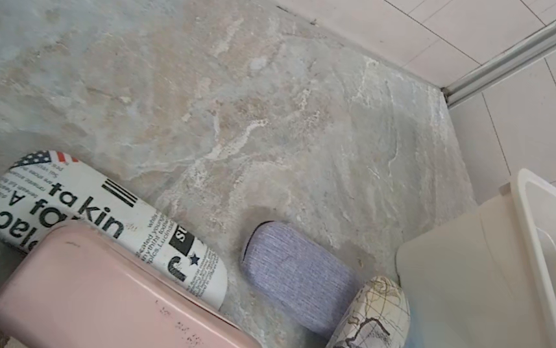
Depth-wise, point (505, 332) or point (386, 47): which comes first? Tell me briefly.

Looks like point (505, 332).

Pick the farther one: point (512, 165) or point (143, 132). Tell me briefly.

I'd go with point (512, 165).

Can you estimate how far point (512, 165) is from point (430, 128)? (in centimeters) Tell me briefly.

My estimate is 17.2 centimeters.

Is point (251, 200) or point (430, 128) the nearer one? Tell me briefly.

Looks like point (251, 200).

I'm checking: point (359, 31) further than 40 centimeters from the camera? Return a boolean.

true

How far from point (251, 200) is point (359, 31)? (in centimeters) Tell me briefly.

Best guess: 34.3 centimeters.

